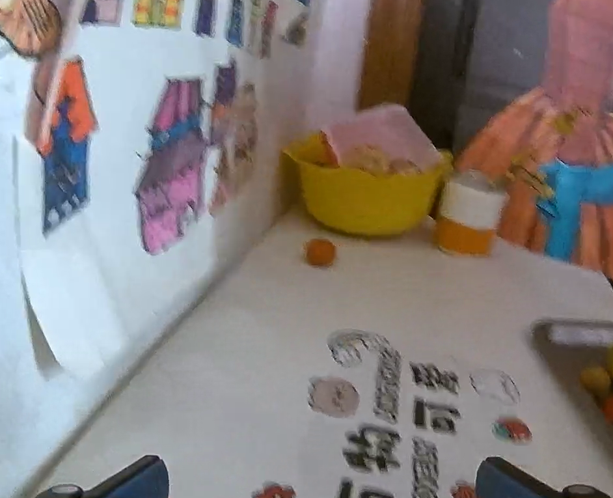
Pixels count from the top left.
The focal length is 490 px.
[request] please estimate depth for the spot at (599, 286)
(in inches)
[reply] Looks like 23.2 in.
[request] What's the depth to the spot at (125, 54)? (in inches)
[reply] That's 8.8 in.
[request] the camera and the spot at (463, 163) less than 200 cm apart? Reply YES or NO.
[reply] YES
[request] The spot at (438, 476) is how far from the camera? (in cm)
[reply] Around 24.5 cm.
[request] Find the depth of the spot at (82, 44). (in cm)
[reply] Maybe 19.3 cm.
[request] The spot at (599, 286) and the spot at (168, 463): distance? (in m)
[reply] About 0.608 m.
